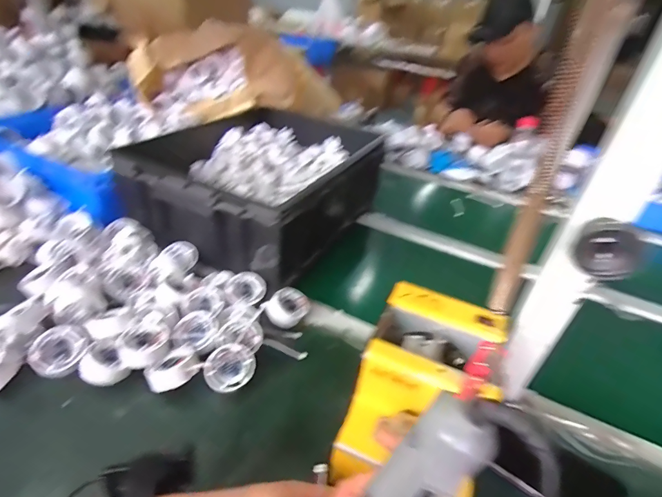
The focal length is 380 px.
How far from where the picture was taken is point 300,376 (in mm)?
494

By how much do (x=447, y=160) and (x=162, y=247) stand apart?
92.2cm

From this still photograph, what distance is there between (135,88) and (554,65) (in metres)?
1.501

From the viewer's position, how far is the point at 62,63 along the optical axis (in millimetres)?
1093

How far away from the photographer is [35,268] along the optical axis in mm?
603

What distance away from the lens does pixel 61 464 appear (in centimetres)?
39.0

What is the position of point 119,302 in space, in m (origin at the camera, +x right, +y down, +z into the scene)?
(-0.313, 0.080, 0.563)

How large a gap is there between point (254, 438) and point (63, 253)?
16.85 inches

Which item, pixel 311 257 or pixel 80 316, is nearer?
pixel 80 316

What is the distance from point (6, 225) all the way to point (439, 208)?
1.028 meters

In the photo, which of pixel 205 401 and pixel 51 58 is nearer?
pixel 205 401

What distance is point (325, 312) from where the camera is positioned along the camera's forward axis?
599 mm

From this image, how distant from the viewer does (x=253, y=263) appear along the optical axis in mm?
606

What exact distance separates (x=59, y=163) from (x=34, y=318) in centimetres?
39.3

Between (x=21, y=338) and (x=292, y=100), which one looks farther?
(x=292, y=100)

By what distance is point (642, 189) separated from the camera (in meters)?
0.323

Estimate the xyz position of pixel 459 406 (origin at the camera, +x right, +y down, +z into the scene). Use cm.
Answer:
(5.8, 7.2, 17.3)

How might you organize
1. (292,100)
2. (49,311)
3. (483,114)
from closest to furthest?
1. (49,311)
2. (292,100)
3. (483,114)

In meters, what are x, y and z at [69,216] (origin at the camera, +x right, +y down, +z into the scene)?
(-0.454, -0.056, 0.659)

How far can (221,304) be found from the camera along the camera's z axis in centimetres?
56.1

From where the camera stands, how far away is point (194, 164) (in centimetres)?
80.1

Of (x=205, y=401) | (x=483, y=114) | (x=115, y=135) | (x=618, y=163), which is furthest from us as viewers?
(x=483, y=114)

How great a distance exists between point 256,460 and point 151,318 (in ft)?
0.767
